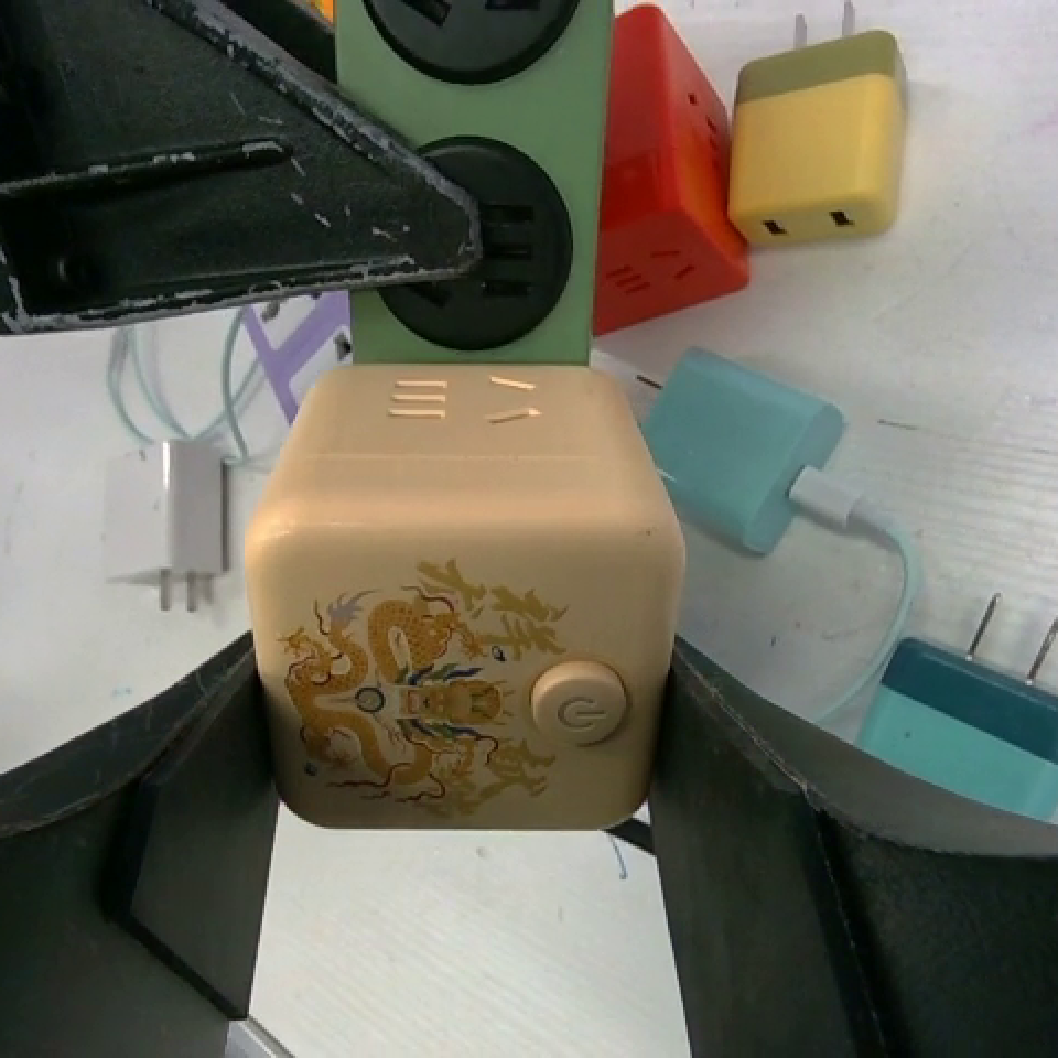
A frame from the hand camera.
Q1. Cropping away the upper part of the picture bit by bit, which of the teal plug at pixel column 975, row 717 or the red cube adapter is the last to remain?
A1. the teal plug

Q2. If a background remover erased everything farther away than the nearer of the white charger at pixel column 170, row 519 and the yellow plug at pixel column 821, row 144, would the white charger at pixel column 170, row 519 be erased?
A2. yes

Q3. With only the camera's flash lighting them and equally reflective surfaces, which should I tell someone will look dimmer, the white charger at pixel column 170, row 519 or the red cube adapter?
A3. the white charger

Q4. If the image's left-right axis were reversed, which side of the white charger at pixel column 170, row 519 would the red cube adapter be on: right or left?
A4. left

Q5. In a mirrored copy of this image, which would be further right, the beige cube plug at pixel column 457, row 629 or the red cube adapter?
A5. the beige cube plug

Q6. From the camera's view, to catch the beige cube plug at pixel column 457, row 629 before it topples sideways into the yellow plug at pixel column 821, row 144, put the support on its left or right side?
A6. right

